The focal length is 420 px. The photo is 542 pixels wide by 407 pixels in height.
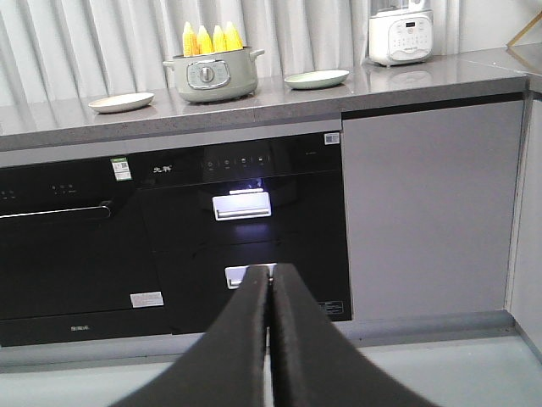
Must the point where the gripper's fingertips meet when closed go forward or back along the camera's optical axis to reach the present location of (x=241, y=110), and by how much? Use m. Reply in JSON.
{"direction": "forward", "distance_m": 0.972}

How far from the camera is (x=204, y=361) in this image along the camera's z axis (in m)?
0.071

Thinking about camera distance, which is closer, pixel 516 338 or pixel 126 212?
pixel 126 212

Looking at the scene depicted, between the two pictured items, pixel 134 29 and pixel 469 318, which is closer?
pixel 469 318

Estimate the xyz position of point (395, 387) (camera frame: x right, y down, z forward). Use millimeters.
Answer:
(19, 30, 64)

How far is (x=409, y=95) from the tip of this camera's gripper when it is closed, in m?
1.039

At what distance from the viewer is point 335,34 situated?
1.607 metres

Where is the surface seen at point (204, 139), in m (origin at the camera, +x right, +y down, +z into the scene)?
(-0.177, -0.140, 1.140)

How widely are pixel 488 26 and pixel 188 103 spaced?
1.154 metres

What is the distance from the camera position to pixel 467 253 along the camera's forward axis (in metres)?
1.244

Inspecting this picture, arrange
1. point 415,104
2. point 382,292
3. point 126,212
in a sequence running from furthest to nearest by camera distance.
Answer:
1. point 382,292
2. point 126,212
3. point 415,104

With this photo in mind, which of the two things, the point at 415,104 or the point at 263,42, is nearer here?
the point at 415,104

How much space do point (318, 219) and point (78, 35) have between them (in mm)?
1205

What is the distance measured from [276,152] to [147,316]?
70.0 cm

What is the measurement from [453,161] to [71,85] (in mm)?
1483

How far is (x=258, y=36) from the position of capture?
64.71 inches

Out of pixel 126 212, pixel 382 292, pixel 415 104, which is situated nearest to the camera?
pixel 415 104

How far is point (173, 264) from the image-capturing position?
129.7cm

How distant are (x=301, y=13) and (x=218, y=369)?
5.463 ft

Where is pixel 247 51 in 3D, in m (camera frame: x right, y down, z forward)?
(-0.063, -0.400, 1.205)

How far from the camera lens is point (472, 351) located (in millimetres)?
1307

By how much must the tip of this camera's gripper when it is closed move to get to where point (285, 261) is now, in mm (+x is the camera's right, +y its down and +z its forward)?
(49, 185, 1163)

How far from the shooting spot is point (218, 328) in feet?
0.273

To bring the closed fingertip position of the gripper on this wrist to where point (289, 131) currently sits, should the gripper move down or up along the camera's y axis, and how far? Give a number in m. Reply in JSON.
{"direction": "up", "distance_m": 0.189}

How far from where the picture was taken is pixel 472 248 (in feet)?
4.052

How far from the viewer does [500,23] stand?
1570 millimetres

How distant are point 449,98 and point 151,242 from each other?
3.012 ft
